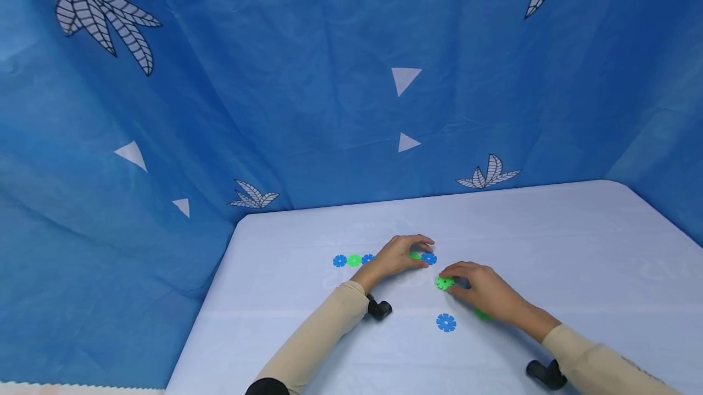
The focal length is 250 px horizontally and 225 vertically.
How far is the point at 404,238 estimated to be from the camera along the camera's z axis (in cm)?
50.3

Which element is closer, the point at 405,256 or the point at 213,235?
the point at 405,256

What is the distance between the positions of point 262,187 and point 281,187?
5.0 centimetres

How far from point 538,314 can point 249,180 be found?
63.9cm

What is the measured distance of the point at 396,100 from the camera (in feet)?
1.516

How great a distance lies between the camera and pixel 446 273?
18.98 inches

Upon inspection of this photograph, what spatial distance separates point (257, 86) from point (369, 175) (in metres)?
0.315

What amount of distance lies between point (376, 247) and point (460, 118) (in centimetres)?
35.6

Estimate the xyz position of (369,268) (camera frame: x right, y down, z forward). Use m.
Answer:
(0.032, 0.144, 0.464)

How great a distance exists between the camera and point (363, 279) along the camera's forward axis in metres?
0.449

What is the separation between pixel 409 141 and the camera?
1.773 feet

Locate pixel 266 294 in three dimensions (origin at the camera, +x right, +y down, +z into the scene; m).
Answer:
(-0.184, 0.233, 0.544)

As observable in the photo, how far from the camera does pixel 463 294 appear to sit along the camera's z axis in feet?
1.425

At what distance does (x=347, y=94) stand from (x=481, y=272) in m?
0.407

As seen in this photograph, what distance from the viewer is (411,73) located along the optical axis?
0.425 m

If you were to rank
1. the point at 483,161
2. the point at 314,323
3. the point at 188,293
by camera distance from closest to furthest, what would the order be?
the point at 314,323 < the point at 188,293 < the point at 483,161

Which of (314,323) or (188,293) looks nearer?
(314,323)

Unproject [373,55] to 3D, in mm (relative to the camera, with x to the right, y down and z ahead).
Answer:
(33, -250, 401)

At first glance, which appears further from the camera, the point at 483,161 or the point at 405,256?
the point at 483,161

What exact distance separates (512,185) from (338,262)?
49.2 centimetres

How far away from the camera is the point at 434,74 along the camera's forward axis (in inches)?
17.04

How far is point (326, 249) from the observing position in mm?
605

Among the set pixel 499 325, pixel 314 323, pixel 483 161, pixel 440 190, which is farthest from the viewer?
pixel 440 190
